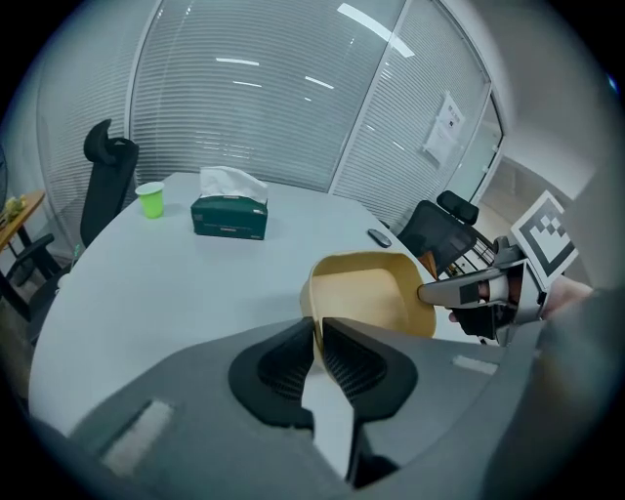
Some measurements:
Judging by eye, the spot at pixel (280, 276) is 27.0 cm from the camera.
Seen from the camera, the held container near (366, 294) lies at a depth of 16.8 cm.
The distance of the spot at pixel (382, 289) from the held container near (366, 294) is about 2.8 cm.
For the spot at pixel (300, 368) versus the spot at pixel (188, 264), the deeper object is the spot at pixel (188, 264).
Looking through the camera, the spot at pixel (382, 289) is about 17.9 cm away.
